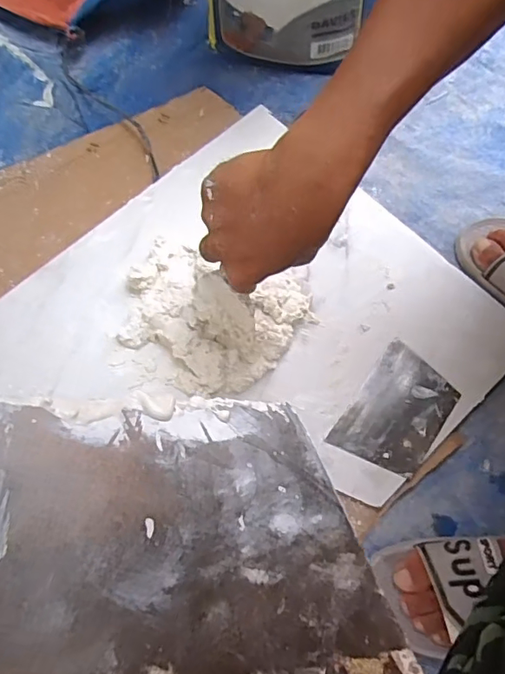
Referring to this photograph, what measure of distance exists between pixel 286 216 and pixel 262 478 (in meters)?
0.21

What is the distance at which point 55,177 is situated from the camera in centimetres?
71.4

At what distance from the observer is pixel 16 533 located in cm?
9.5

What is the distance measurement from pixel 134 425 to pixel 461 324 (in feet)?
1.85

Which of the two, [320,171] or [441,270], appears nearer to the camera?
[320,171]

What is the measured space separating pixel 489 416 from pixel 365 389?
5.80 inches

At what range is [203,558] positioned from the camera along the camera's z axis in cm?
11.5

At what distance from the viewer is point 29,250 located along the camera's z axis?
0.67 meters

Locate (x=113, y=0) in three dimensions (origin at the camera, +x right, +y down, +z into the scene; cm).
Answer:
(-20.6, -49.6, 75.4)

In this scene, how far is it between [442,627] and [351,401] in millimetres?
237

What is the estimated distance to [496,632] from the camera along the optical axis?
317 mm

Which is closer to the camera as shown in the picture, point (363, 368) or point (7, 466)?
point (7, 466)

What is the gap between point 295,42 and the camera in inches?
27.73

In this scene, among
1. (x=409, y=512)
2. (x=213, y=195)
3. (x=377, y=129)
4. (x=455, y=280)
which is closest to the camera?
(x=377, y=129)

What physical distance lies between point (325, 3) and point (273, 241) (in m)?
0.48

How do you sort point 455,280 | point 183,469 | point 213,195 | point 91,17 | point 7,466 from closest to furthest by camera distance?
point 7,466 < point 183,469 < point 213,195 < point 455,280 < point 91,17

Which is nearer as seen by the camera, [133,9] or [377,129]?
[377,129]

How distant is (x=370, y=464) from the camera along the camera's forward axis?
557mm

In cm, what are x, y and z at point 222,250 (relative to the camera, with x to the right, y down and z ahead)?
(-2.1, -6.0, 35.4)

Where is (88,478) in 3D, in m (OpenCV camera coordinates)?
(-0.036, 0.031, 0.113)

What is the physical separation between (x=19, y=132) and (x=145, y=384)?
0.46 meters

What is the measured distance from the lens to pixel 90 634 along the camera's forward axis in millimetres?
90

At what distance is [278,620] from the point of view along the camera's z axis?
11.4 cm
